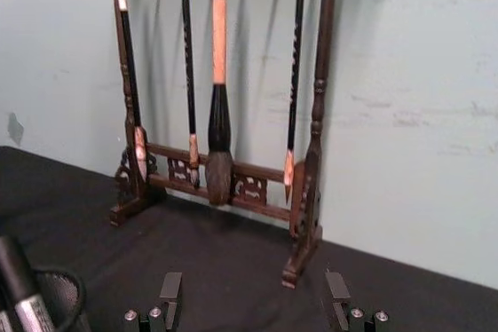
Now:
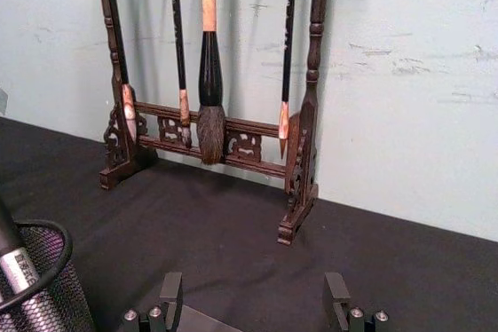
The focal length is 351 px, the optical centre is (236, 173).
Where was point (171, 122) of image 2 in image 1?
[181, 163]
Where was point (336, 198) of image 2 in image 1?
[340, 240]
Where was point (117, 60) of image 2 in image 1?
[131, 104]
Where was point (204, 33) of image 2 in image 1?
[214, 85]
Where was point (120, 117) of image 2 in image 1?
[131, 157]
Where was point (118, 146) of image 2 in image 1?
[128, 185]
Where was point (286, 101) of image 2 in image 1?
[291, 149]
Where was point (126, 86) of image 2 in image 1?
[138, 128]
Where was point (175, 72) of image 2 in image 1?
[185, 117]
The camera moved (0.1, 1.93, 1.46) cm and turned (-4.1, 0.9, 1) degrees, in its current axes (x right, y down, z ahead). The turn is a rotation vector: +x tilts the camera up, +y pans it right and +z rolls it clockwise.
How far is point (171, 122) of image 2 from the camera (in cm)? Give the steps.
Match in image 1: (181, 163)
Lens distortion: small
Without the rotation = (181, 163) rotated by (4.1, -0.9, -1) degrees = (175, 139)
Shift in y = 139 - 122 = 17 px
Pixels from centre = 139 - 173 = -34 px
Depth = (focal length * move down - pixels from centre * move ahead) / shift = (351 * 1.93 - (-34) * 1.46) / 17 = (677.43 - (-49.64)) / 17 = 727.07 / 17 = 42.8 cm
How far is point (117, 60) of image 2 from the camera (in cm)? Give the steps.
Match in image 1: (131, 104)
Lens distortion: small
Without the rotation = (131, 104) rotated by (4.1, -0.9, -1) degrees = (122, 79)
Shift in y = 79 - 60 = 19 px
Pixels from centre = 79 - 173 = -94 px
Depth = (focal length * move down - pixels from centre * move ahead) / shift = (351 * 1.93 - (-94) * 1.46) / 19 = (677.43 - (-137.24)) / 19 = 814.67 / 19 = 42.9 cm
